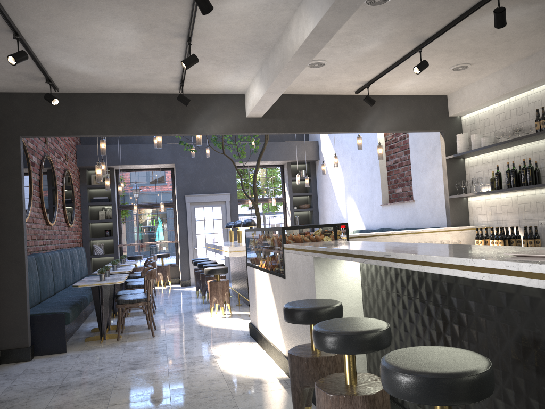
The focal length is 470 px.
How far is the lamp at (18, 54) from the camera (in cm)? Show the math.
Edges: (13, 37), (26, 60)
Physical span ≈ 21.2 cm
Span in the image = √((26 - 13)² + (60 - 37)²) = 26 px
Distance = focal length × physical span / span in the image = 470 × 21.2 / 26 = 383.2 cm
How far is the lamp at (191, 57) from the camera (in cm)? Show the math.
Edges: (188, 43), (197, 63)
Physical span ≈ 19.0 cm
Span in the image = √((197 - 188)² + (63 - 43)²) = 22 px
Distance = focal length × physical span / span in the image = 470 × 19.0 / 22 = 405.9 cm
